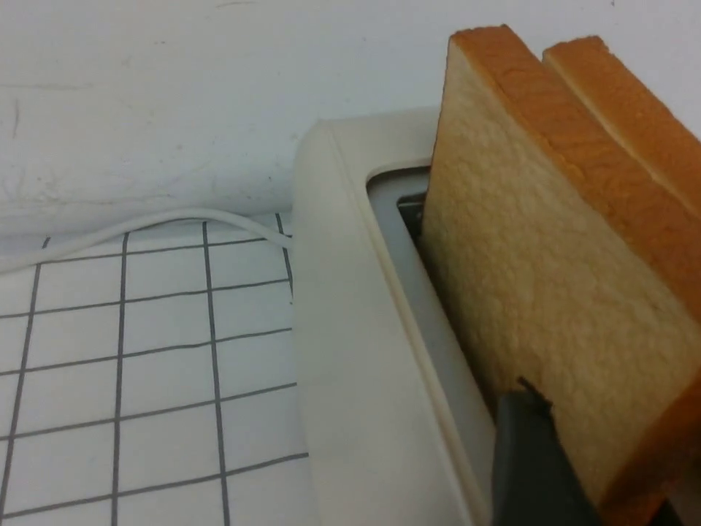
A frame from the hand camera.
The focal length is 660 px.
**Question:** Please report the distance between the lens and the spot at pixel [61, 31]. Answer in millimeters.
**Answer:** 358 millimeters.

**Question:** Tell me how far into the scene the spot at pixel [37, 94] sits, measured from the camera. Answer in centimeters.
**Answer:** 37.9 centimeters.

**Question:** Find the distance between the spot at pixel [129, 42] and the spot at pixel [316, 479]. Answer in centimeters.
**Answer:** 25.2 centimeters.

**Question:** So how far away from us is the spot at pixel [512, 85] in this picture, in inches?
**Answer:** 6.3 inches.

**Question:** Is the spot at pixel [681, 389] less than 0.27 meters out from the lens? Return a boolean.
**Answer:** True

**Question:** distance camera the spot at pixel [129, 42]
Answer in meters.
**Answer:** 0.368 meters.

